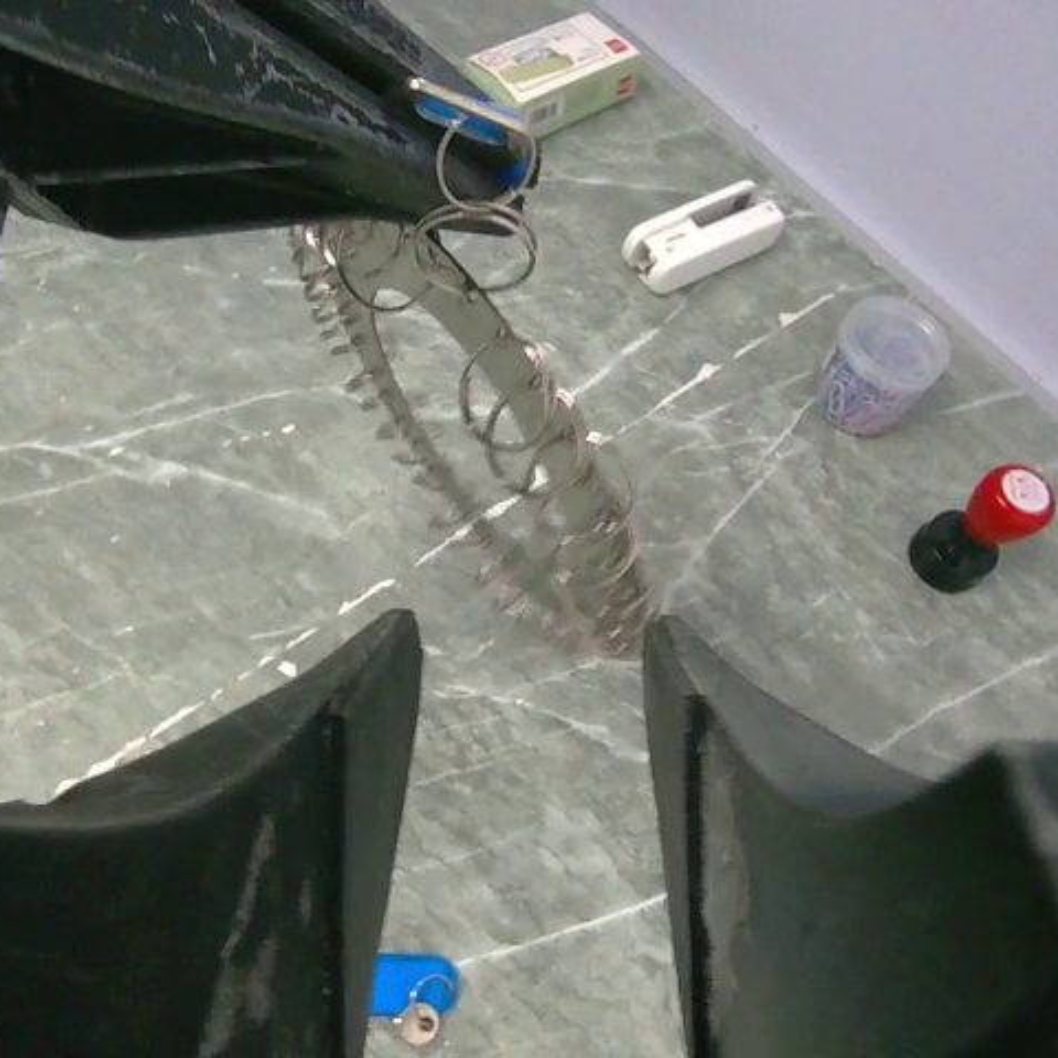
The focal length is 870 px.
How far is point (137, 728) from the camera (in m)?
0.367
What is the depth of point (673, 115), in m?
0.614
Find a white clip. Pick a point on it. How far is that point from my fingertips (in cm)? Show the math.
Where the fingertips would meet: at (547, 621), depth ~ 14.9 cm
White clip: at (677, 247), depth ~ 51.2 cm
Forward = object depth - fingertip depth = 51.2 - 14.9 = 36.3 cm
Right of the fingertips ~ 7.0 cm
Down from the fingertips ~ -18.0 cm
Distance = sqrt(forward**2 + right**2 + down**2) = sqrt(36.3**2 + 7.0**2 + (-18.0)**2) = 41.1 cm
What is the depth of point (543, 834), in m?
0.373
